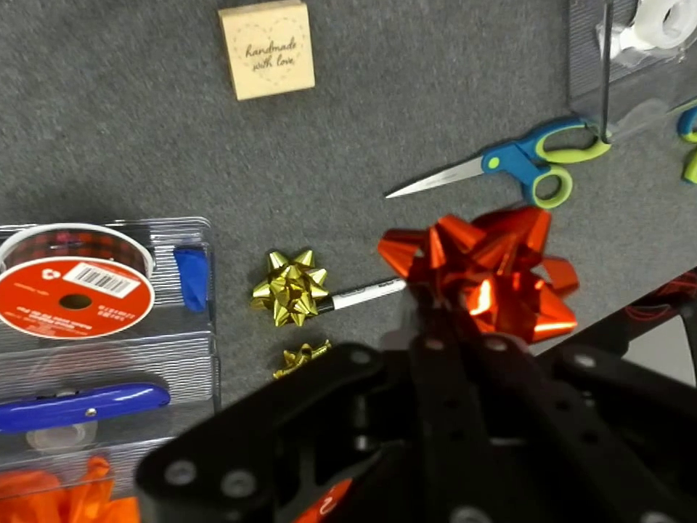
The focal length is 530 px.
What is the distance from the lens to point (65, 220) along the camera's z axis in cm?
36.8

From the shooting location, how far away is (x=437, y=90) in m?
0.397

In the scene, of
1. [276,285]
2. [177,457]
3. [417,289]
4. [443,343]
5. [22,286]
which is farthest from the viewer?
[276,285]

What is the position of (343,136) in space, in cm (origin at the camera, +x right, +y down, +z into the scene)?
(-0.4, -9.2, 39.5)

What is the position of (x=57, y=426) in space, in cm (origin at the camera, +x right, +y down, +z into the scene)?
(-21.5, 12.2, 39.2)

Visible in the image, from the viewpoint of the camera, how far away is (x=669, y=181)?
530 mm

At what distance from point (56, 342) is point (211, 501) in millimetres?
350

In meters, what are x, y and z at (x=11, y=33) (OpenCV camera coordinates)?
(-0.191, -0.130, 0.301)

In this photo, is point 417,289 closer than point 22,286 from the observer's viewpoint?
Yes

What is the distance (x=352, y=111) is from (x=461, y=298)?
0.860 feet

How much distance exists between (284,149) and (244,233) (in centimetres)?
7.4

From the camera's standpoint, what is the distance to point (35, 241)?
0.314 meters

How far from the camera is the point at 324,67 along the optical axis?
362mm

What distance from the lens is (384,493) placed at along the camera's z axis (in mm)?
84

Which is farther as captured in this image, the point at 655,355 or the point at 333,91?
the point at 655,355

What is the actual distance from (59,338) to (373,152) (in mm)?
263

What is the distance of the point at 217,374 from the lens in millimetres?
452

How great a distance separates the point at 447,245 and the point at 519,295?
0.088 feet

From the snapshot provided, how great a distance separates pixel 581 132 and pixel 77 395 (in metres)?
0.454

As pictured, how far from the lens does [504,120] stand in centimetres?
42.9

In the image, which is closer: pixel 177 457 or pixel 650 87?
pixel 177 457

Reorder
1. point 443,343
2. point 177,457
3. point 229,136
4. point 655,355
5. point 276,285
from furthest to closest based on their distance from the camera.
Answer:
point 655,355 → point 276,285 → point 229,136 → point 443,343 → point 177,457

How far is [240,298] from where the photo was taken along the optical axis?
44.8 cm
